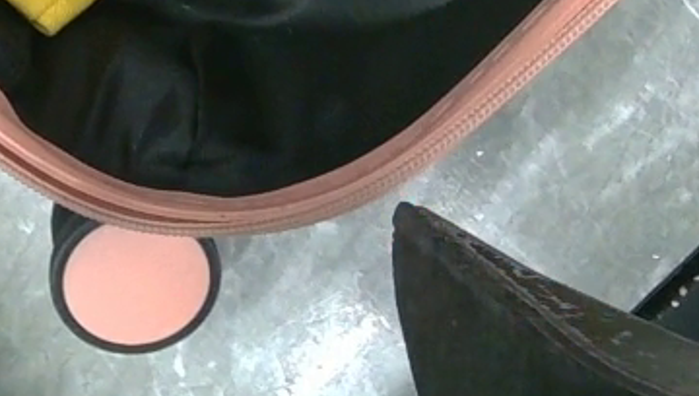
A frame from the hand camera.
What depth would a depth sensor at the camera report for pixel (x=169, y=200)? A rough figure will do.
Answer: 20 centimetres.
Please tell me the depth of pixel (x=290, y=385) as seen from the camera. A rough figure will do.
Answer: 33 centimetres.
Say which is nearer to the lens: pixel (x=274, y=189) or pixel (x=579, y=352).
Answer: Pixel (x=579, y=352).
